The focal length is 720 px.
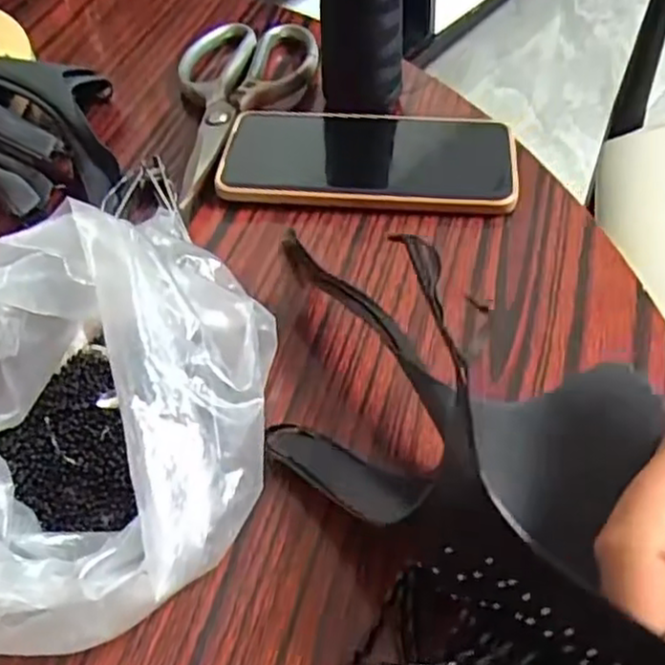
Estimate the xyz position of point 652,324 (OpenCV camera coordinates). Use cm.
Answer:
(14.3, -0.4, 33.2)

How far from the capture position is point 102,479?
28.7 centimetres

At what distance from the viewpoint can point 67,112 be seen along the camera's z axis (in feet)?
1.309

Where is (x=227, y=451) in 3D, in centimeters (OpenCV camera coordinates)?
(-3.7, 4.2, 25.6)

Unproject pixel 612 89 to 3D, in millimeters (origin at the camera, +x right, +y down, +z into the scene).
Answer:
(622, -542, 1620)

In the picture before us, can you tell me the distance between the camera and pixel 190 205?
1.242 ft

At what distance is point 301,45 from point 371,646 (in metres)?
0.399

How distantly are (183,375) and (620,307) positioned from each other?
204 mm

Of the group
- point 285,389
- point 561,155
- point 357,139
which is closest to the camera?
point 285,389

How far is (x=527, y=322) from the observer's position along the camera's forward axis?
13.31 inches

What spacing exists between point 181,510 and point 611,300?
22.0cm

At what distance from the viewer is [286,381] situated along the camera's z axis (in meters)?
0.317

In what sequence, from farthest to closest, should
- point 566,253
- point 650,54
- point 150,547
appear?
1. point 650,54
2. point 566,253
3. point 150,547

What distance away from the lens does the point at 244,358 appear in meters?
0.275

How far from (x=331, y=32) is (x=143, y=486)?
0.904 ft

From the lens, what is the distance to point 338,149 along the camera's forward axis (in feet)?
1.542

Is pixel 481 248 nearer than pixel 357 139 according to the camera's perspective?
Yes

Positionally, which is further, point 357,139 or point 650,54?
point 650,54

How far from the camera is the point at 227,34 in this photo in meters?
0.510

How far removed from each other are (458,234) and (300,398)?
130 mm

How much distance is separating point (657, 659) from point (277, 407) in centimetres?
17.3

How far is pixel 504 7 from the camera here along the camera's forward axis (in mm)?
2035

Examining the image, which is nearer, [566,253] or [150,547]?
[150,547]
